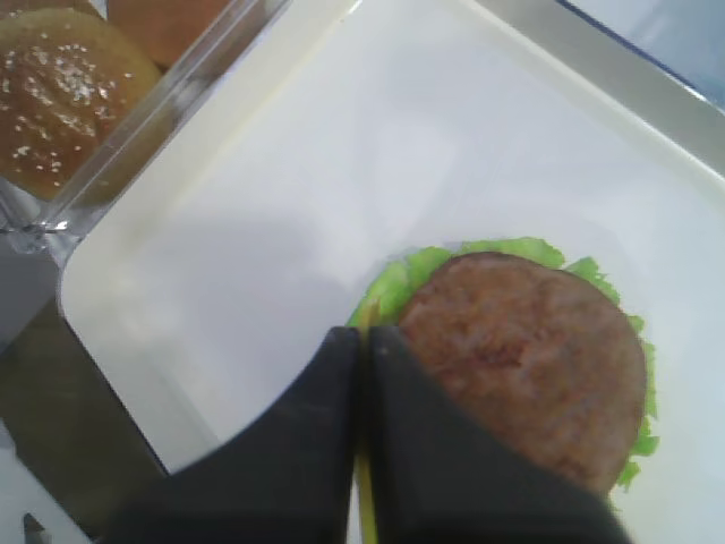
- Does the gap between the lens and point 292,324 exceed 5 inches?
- Yes.
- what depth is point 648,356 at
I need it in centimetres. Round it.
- ~19 centimetres.
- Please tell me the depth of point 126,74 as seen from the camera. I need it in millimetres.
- ~268 millimetres.
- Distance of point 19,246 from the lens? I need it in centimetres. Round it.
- ~27 centimetres.
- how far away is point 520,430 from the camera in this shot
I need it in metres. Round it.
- ~0.18 metres.
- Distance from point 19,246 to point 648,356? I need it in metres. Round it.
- ~0.27 metres.
